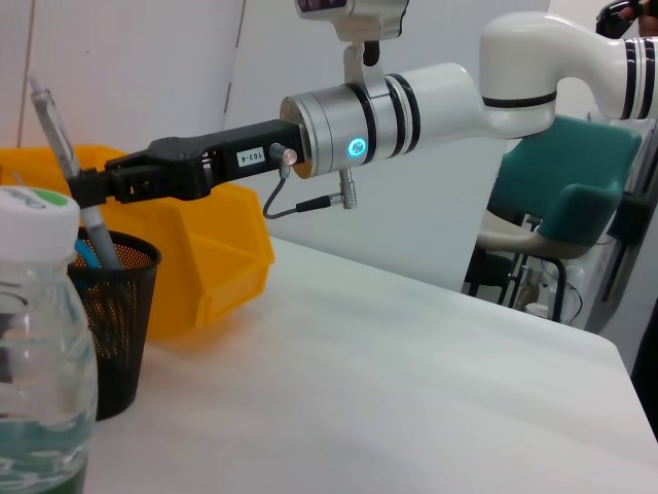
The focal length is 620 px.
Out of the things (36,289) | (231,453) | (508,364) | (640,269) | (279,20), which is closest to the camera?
(36,289)

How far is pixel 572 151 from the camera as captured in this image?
1.685 m

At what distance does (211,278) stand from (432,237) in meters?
0.385

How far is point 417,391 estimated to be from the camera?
0.544 metres

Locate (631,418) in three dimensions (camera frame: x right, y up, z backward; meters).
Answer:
(0.292, -0.159, -0.594)

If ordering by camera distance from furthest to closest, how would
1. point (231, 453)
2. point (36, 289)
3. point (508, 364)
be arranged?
point (508, 364) > point (231, 453) > point (36, 289)

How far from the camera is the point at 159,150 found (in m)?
0.393

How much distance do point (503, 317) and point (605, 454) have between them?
0.295 m

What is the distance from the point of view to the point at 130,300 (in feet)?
1.270

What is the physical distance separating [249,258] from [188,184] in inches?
8.74

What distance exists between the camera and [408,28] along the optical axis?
84.2 cm

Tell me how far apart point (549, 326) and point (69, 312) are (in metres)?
0.705

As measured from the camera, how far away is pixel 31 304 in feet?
0.674

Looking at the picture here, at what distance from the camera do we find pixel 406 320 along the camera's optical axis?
712 millimetres

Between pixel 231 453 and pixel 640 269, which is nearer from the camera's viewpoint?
pixel 231 453

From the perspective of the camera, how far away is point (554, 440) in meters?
0.515

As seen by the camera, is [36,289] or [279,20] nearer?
[36,289]

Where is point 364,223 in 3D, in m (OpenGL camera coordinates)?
(0.063, 0.038, -0.913)

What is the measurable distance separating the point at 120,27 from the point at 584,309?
5.935 feet

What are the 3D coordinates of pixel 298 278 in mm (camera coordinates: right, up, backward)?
(-28, -35, -770)

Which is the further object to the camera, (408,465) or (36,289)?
(408,465)

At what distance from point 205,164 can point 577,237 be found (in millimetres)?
1239

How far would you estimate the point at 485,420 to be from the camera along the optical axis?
1.709ft
